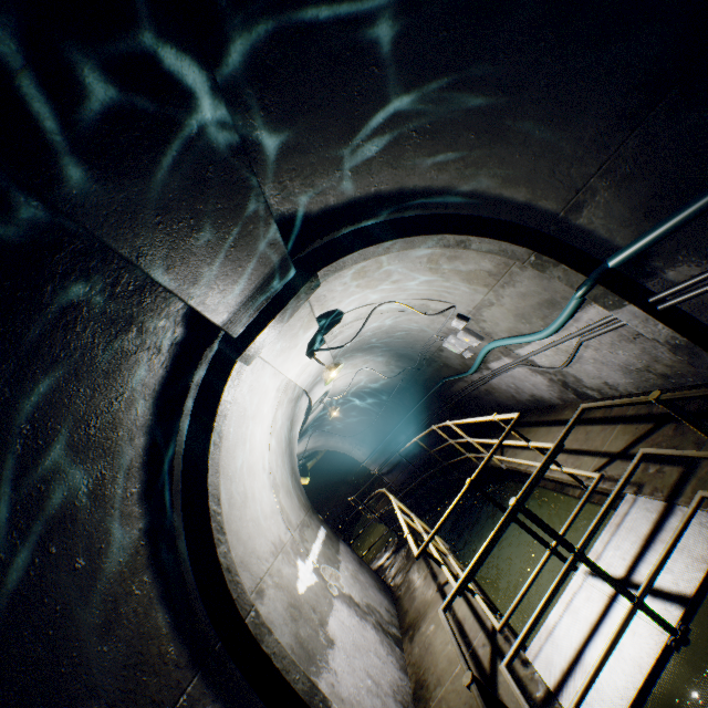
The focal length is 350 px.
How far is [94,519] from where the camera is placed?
1947 millimetres

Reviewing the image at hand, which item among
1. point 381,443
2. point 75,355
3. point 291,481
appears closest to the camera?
point 75,355

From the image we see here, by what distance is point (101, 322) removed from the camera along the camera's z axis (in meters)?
1.84

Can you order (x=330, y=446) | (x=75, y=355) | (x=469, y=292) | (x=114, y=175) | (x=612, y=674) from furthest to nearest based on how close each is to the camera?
(x=330, y=446), (x=469, y=292), (x=612, y=674), (x=75, y=355), (x=114, y=175)

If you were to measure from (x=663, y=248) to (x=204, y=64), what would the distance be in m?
3.31

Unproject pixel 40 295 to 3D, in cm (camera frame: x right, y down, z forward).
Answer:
(-132, -24, 149)

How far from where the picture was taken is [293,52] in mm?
1676

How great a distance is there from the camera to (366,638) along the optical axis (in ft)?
14.9

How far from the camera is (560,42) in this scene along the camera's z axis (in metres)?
1.86

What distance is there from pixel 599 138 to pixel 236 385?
3.33m

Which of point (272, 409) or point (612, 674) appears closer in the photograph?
point (612, 674)

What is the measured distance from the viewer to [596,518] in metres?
2.49

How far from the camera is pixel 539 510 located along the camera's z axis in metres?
6.48

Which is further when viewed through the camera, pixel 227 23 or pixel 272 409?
pixel 272 409

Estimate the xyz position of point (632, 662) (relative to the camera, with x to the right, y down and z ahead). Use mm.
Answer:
(1907, 2111, 2426)

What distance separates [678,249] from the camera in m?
2.69

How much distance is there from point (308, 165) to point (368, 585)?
6.63 m

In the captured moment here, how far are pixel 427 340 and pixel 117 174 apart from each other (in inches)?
261

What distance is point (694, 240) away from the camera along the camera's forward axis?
2562mm

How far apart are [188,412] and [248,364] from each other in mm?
670

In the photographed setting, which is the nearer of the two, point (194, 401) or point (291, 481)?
point (194, 401)

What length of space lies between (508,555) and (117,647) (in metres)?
6.34

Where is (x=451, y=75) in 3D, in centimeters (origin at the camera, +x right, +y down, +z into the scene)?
(57, -161, 205)
